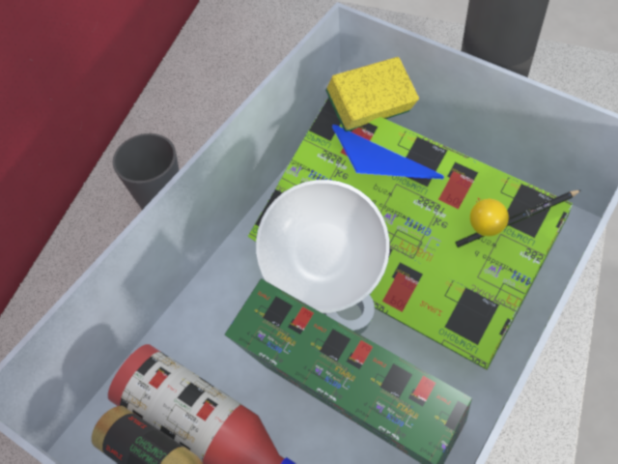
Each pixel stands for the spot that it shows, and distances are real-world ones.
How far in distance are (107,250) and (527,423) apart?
471 millimetres

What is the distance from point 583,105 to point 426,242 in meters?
0.23

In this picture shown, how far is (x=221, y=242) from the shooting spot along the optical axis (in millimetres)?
872

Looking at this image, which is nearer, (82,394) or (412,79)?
(82,394)

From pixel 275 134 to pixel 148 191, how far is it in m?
0.17

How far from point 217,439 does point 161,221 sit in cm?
23.5

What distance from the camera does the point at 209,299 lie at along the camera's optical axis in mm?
833

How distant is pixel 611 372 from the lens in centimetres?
149.9

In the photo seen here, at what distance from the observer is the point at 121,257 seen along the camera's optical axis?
699mm

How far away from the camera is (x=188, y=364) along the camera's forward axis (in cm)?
78.9

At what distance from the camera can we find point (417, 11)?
85.26 inches

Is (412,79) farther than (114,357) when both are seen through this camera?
Yes

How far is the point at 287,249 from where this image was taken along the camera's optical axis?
0.74 metres

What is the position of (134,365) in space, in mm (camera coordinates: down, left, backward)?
(126, 164, -658)

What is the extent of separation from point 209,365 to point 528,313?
37.3 centimetres

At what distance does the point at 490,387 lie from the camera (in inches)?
29.61

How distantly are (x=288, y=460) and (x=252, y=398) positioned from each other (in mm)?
131

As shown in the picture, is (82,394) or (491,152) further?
(491,152)

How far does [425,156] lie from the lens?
786 mm

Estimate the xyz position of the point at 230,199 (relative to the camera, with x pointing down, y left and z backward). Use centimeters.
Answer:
(-3.9, 9.5, -84.0)

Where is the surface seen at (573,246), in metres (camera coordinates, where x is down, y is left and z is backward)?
(0.018, -0.325, -0.840)
